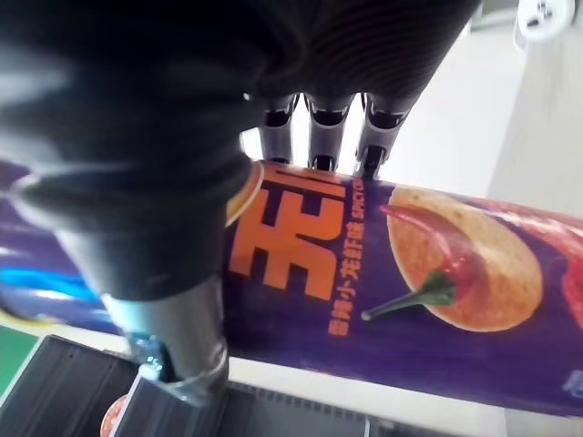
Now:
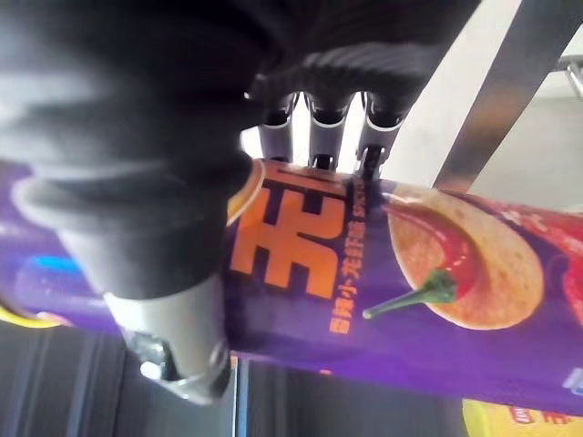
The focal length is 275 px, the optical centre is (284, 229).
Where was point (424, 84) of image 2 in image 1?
on the gripper
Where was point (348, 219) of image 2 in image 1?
moved
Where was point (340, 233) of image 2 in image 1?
moved
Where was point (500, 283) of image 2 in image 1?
moved
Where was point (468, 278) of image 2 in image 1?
moved
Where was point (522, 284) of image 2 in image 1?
moved
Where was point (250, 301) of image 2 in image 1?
moved
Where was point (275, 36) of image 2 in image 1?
on the gripper
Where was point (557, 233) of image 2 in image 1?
moved
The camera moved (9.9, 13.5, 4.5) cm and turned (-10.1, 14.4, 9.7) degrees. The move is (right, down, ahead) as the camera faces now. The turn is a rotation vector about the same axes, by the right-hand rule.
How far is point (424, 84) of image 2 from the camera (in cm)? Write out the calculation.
Match in image 1: it moves with the camera, so can't triangulate
Depth ~ 8.0 cm
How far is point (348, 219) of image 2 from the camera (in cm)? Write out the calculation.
Match in image 1: it moved, so can't triangulate
Depth ~ 9.5 cm
